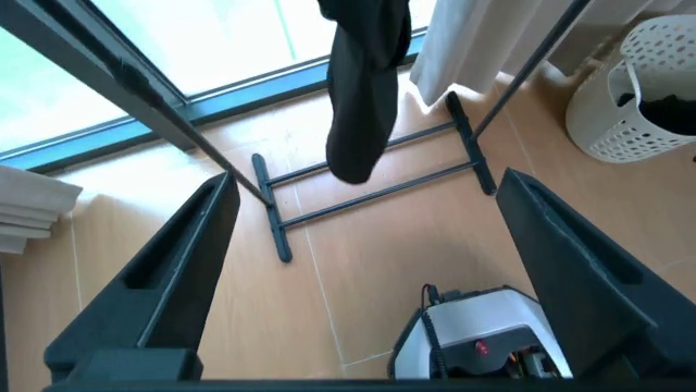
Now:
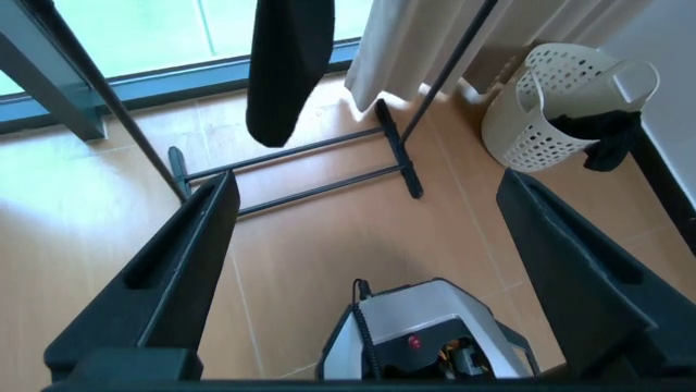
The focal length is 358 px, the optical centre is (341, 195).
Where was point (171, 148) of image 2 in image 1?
[254, 155]
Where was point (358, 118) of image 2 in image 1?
[426, 111]
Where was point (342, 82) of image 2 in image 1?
[407, 75]
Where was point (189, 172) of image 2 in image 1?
[271, 177]
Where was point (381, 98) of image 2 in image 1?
[451, 91]
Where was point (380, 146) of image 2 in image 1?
[451, 142]
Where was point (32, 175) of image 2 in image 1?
[148, 183]
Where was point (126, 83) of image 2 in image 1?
[214, 96]
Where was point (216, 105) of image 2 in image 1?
[292, 108]
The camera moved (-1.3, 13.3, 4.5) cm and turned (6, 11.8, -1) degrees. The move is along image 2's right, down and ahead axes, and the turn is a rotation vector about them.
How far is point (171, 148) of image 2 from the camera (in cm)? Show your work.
Same point in image 1: (254, 155)
Lens distortion: small
Without the rotation = (254, 155) rotated by (-6, -11.8, 1) degrees = (172, 189)
Disparity in y = 189 - 148 = 41 px
Pixels from centre = 189 - 195 = -6 px
Depth = (focal length × move down - pixels from centre × move ahead) / disparity = (358 × 13.3 - (-6) × 4.5) / 41 = (4761.4 - (-27)) / 41 = 4788.4 / 41 = 116.8 cm
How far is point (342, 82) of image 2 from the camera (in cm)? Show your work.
Same point in image 1: (407, 75)
Lens distortion: small
Without the rotation = (407, 75) rotated by (-6, -11.8, 1) degrees = (333, 118)
Disparity in y = 118 - 82 = 36 px
Pixels from centre = 118 - 195 = -77 px
Depth = (focal length × move down - pixels from centre × move ahead) / disparity = (358 × 13.3 - (-77) × 4.5) / 36 = (4761.4 - (-346.5)) / 36 = 5107.9 / 36 = 141.9 cm
